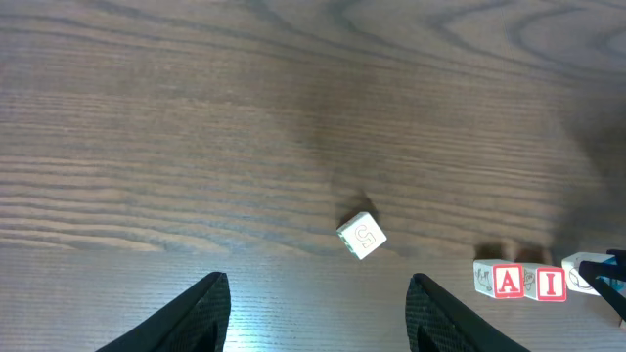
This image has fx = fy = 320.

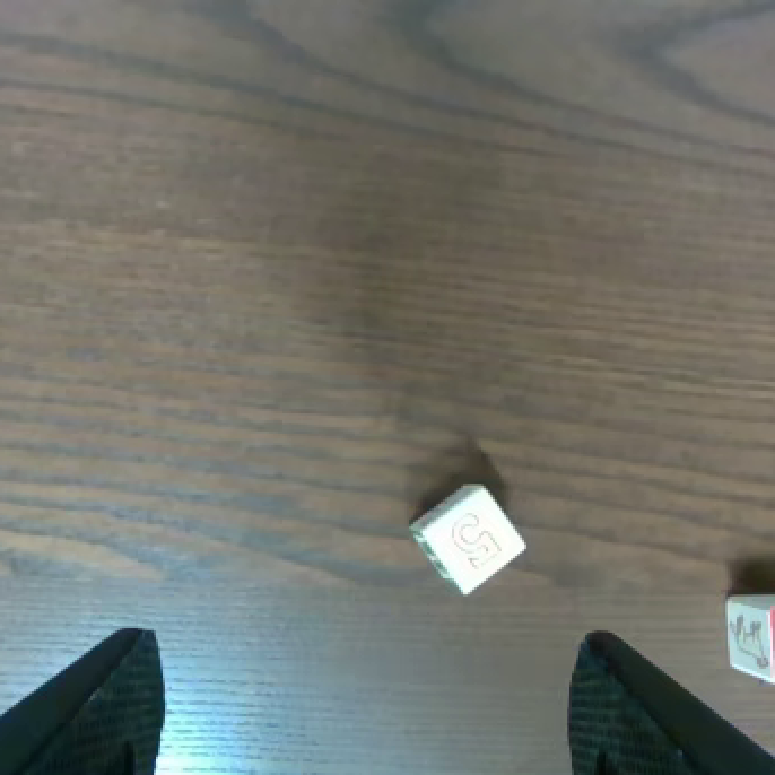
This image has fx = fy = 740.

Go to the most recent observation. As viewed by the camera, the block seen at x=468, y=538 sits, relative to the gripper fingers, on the right.
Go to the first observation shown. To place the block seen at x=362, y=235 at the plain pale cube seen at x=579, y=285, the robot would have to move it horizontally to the right in the image.
